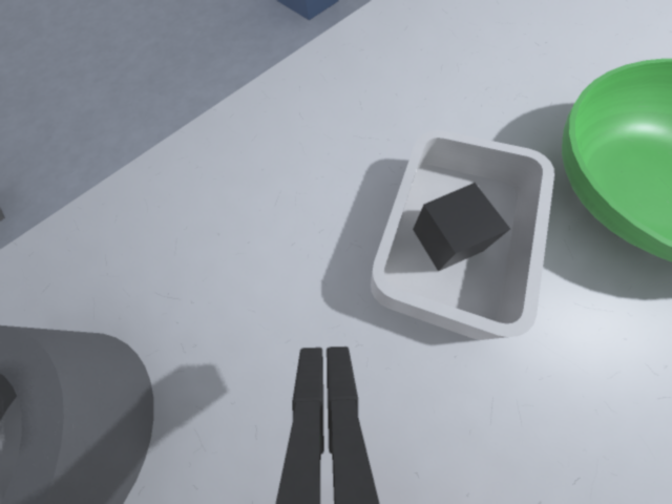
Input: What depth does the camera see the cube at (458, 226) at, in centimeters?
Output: About 13.2 cm from the camera.
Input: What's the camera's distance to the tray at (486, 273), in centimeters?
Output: It's roughly 15.3 cm from the lens.
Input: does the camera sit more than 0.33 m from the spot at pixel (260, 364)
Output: nope
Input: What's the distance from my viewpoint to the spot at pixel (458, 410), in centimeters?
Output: About 13.3 cm.
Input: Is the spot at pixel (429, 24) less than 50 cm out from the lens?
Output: yep
